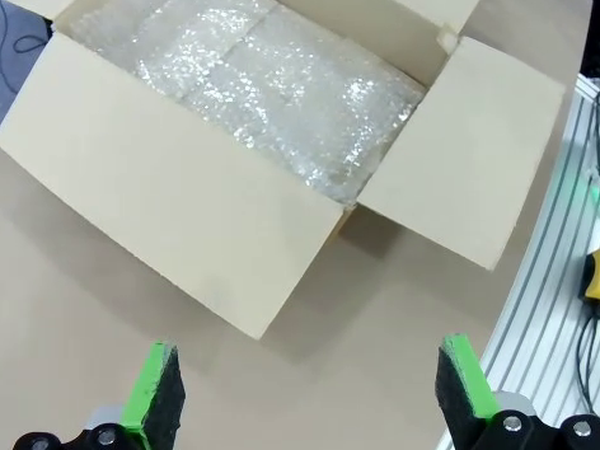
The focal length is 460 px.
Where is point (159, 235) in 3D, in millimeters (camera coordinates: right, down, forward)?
(-119, 9, 378)

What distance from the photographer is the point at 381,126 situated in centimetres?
49.9

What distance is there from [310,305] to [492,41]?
468mm

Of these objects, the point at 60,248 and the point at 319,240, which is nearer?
the point at 319,240

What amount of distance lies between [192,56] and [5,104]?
4.181 feet

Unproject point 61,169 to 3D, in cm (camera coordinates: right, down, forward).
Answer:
(-22.1, -5.1, 38.7)

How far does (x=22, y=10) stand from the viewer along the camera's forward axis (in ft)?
4.935

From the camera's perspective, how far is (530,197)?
52.4 cm

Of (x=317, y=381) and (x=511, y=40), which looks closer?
(x=317, y=381)

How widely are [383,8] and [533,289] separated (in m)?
0.465

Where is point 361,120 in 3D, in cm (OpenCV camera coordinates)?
(6.9, -11.7, 50.2)

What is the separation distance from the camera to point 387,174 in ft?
1.225

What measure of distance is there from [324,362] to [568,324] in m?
0.450

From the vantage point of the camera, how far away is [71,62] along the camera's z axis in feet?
1.296

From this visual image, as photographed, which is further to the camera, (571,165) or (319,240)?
(571,165)

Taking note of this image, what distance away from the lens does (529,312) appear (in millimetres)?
631

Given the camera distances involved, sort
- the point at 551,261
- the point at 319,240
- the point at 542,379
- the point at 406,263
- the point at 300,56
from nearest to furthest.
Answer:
1. the point at 319,240
2. the point at 406,263
3. the point at 300,56
4. the point at 542,379
5. the point at 551,261

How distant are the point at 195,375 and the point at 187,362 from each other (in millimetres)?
14

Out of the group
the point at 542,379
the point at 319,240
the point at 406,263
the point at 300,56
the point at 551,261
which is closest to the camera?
the point at 319,240

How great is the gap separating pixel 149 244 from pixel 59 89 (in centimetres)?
18.3

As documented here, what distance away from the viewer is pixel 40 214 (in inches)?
17.24

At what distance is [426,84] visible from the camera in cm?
54.1

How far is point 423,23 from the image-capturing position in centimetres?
47.1
